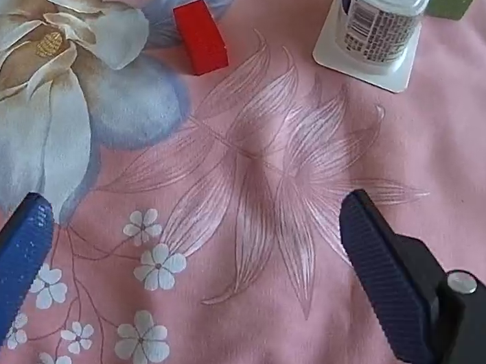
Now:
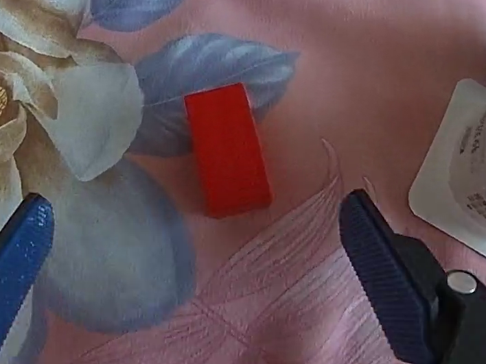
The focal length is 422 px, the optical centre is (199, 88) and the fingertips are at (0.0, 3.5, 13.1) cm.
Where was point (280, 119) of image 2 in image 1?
[229, 22]
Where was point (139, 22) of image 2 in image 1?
out of view
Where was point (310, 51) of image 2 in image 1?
out of view
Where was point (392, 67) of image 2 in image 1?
out of view
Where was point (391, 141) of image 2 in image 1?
[297, 27]
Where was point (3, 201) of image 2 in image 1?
[67, 91]
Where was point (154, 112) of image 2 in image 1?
[156, 28]
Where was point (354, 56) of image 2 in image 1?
out of view
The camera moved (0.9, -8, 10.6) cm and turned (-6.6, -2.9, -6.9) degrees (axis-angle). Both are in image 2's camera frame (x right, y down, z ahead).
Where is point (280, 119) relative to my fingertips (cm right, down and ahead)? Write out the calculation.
In image 1: (229, 22)
Lens distortion: small
Without the rotation = (229, 22) rotated by (6.6, 2.9, 6.9) degrees = (262, -24)
Shift in y = -24 - 119 = -143 px
Pixels from centre = -24 - 88 = -112 px
Depth = (focal length × move down - pixels from centre × move ahead) / shift = (422 × (-8) - (-112) × 10.6) / (-143) = (-3376 - (-1187.2)) / (-143) = -2188.8 / (-143) = 15.3 cm
Right of the camera = (x - centre x) × depth / focal length = (280 - 199) × 15.3 / 422 = 2.9 cm
Down from the camera = (y - centre y) × depth / focal length = (119 - 88) × 15.3 / 422 = 1.1 cm
Offset = (right, down, depth) - fingertips = (2.9, 1.1, 15.3) - (0.0, 3.5, 13.1) = (2.9, -2.4, 2.2) cm
Between the fingers? no
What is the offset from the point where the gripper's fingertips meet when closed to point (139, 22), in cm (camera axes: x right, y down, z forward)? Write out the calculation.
In image 1: out of view, so can't triangulate
Estimated depth ≈ 17.1 cm
Right of the camera = (x - centre x) × depth / focal length = (139 - 199) × 17.1 / 422 = -2.4 cm
Down from the camera = (y - centre y) × depth / focal length = (22 - 88) × 17.1 / 422 = -2.7 cm
Offset = (right, down, depth) - fingertips = (-2.4, -2.7, 17.1) - (0.0, 3.5, 13.1) = (-2.4, -6.2, 4.0) cm
Between the fingers? no
